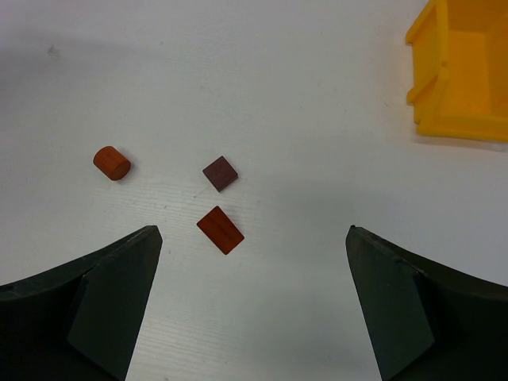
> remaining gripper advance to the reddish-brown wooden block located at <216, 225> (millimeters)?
105 mm
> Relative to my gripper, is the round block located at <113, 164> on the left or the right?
Left
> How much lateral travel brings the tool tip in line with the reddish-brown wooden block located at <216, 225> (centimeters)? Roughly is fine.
Left: 4 cm
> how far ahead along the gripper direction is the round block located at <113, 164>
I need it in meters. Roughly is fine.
0.16 m
